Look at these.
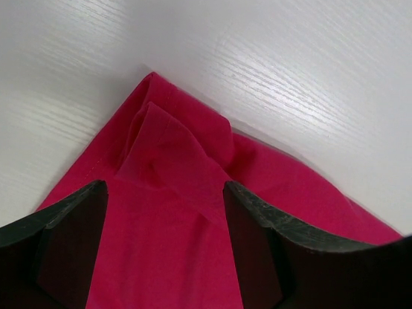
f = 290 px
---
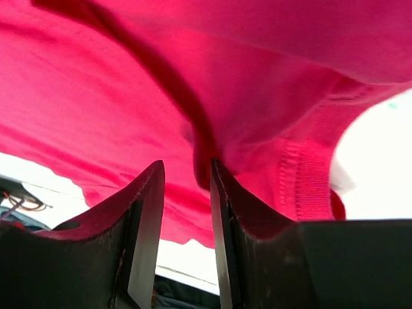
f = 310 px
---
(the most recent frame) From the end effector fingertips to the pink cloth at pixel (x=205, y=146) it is one inch.
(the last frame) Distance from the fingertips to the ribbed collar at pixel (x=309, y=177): three inches.
